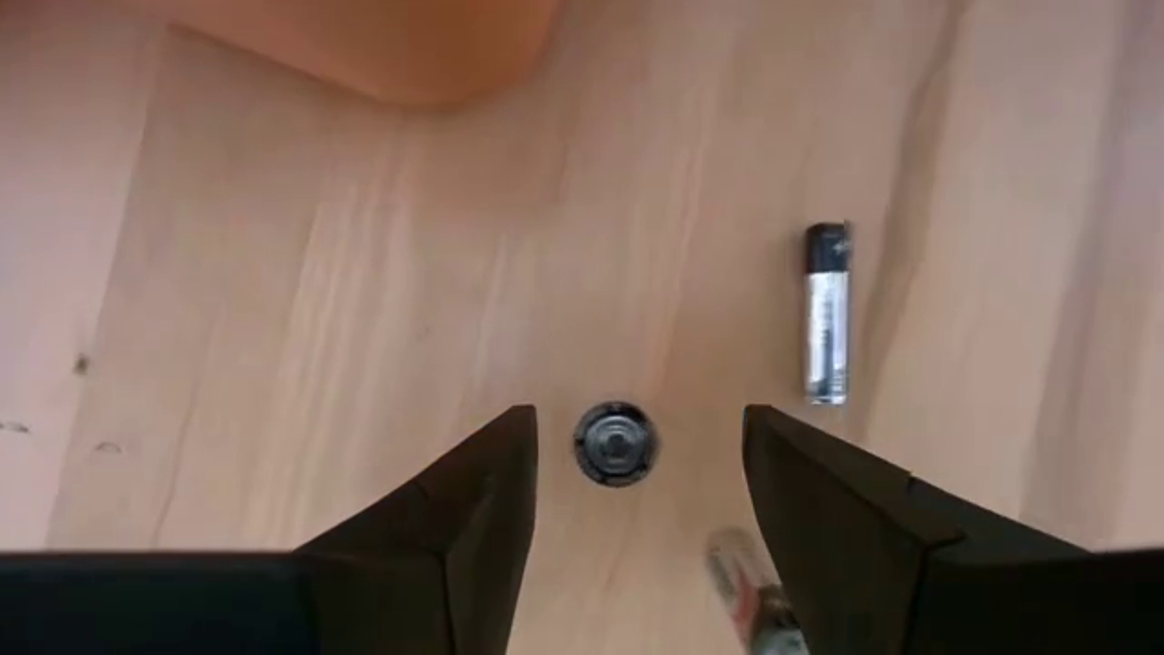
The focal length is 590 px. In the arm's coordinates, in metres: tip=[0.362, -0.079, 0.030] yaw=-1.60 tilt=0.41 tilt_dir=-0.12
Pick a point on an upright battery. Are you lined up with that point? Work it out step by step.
Upright battery: at (615, 443)
Where the gripper would land: (641, 436)
Offset right in the picture ≈ -0.006 m
Offset up in the picture ≈ 0.000 m
Picture right, in the arm's axes = (cos(yaw), sin(yaw)) = (cos(-1.60), sin(-1.60)) = (-0.029, -1.000)
Picture up, in the arm's axes = (-sin(yaw), cos(yaw)) = (1.000, -0.029)
Move = offset right * picture right + offset up * picture up = -0.006 * (-0.029, -1.000) + 0.000 * (1.000, -0.029) = (0.000, 0.006) m
Target = tip + move = (0.362, -0.079) + (0.000, 0.006) = (0.362, -0.073) m
Distance to move = sqrt(0.000^2 + 0.006^2) = 0.006 m
Lined up (within 0.02 m)? 0.006 < 0.02, so yes
